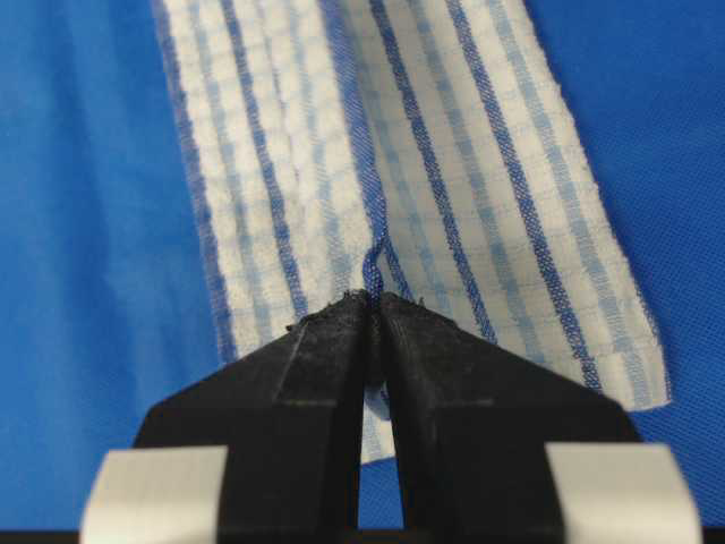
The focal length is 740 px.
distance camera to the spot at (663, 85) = 23.6 cm
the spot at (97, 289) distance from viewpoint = 25.8 cm
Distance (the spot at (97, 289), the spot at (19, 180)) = 5.8 cm
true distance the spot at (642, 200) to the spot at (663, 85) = 4.0 cm
